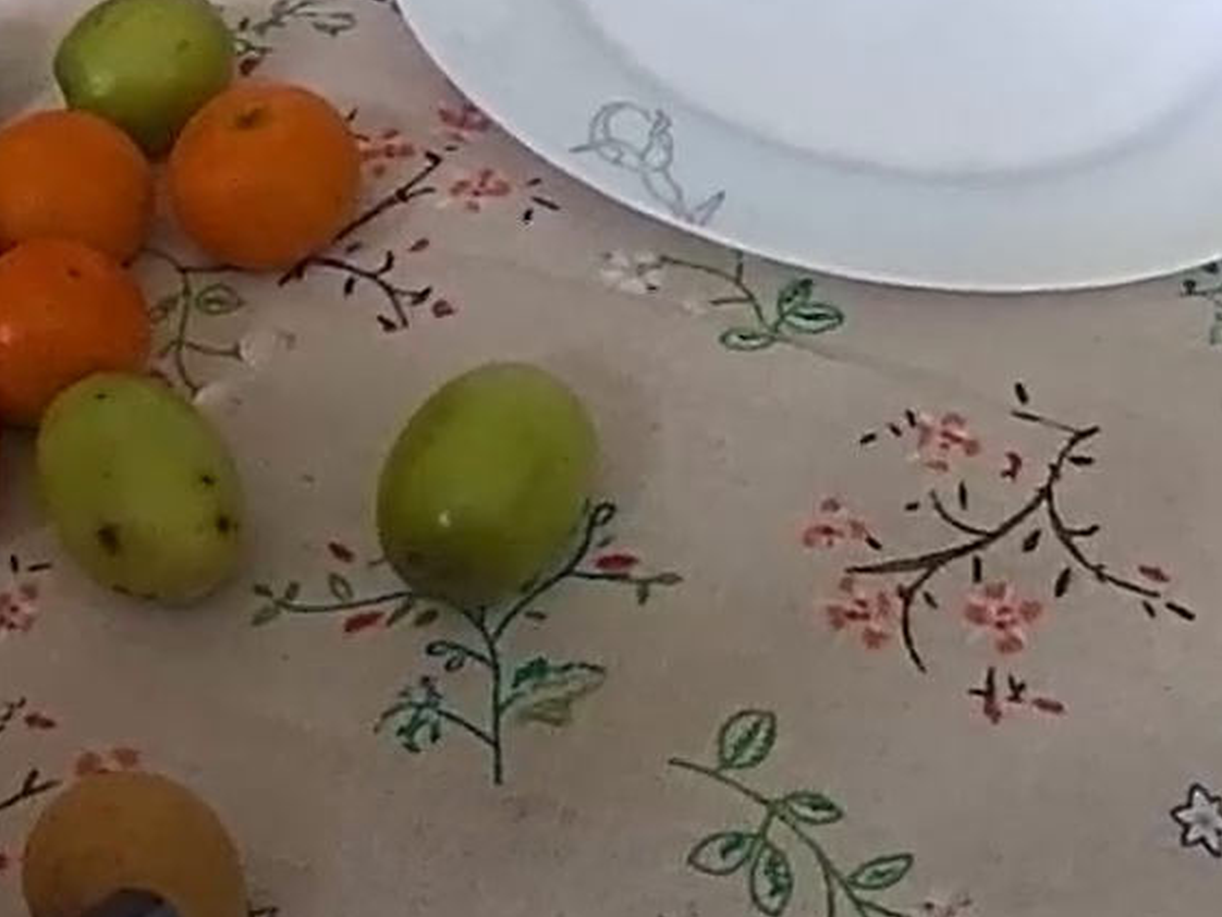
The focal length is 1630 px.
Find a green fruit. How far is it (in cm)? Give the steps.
Location: (495, 465)
Edge pixels: (437, 599), (538, 367)
Span in pixels = √((538 − 437)² + (599 − 367)²) = 253 px
True span ≈ 3.5 cm
Distance from the camera = focal length × true span ÷ span in pixels = 1630 × 3.5 ÷ 253 = 22.5 cm
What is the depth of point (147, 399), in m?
0.219
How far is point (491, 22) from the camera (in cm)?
28.6
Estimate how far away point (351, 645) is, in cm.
22.4
